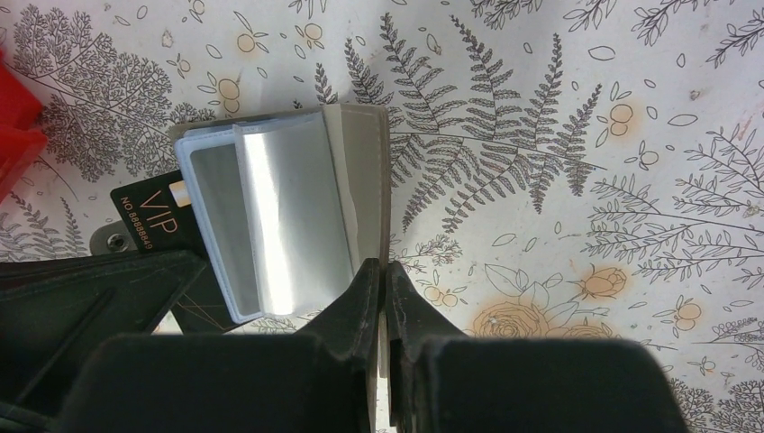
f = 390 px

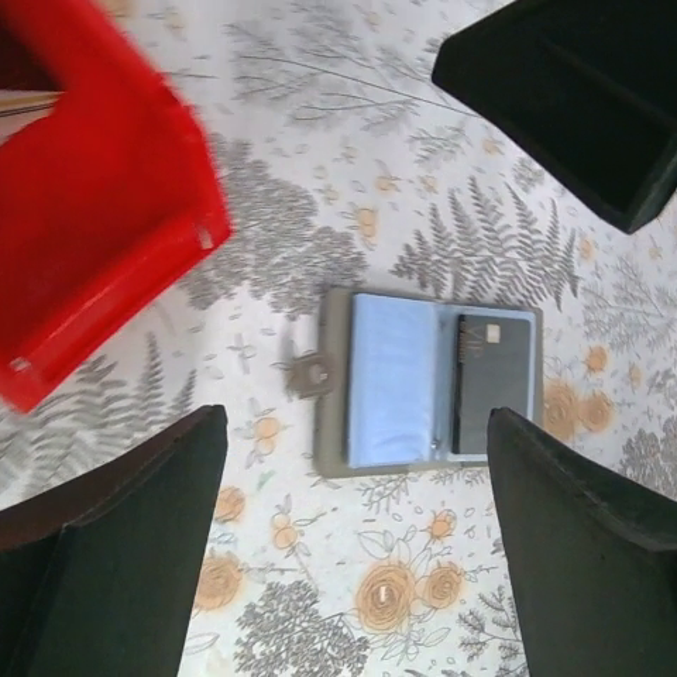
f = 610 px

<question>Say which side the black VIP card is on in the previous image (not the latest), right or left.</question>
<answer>left</answer>
